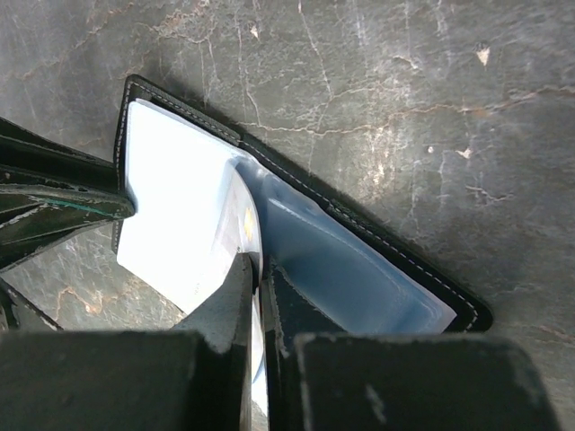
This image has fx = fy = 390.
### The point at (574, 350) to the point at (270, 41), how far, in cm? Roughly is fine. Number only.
13

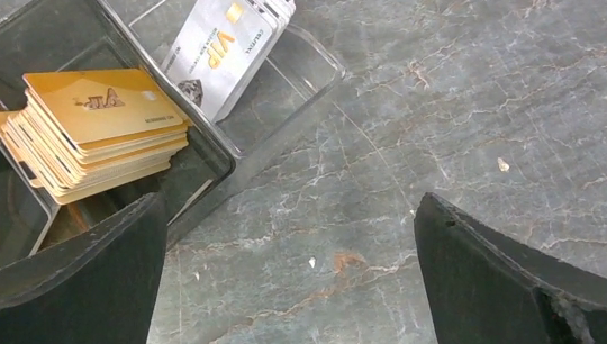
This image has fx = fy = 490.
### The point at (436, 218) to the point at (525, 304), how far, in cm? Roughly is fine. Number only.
5

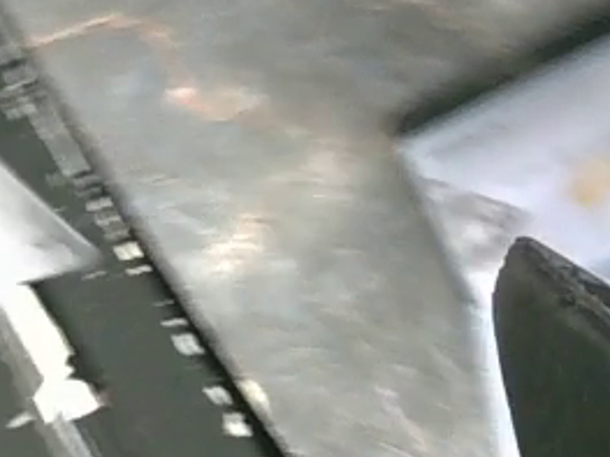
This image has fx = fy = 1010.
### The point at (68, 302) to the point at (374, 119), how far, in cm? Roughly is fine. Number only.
14

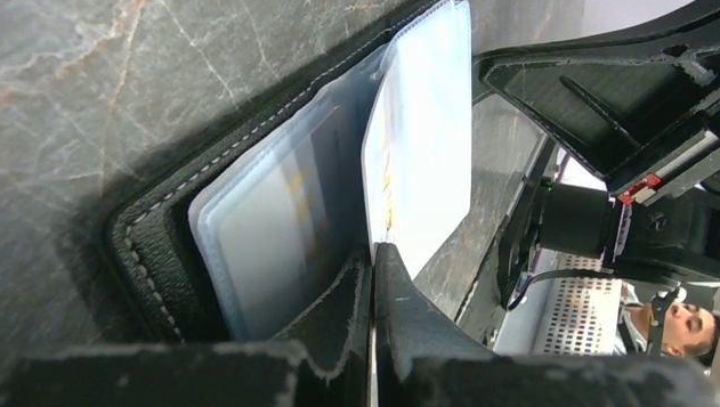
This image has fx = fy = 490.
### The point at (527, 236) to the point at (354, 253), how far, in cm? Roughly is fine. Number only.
32

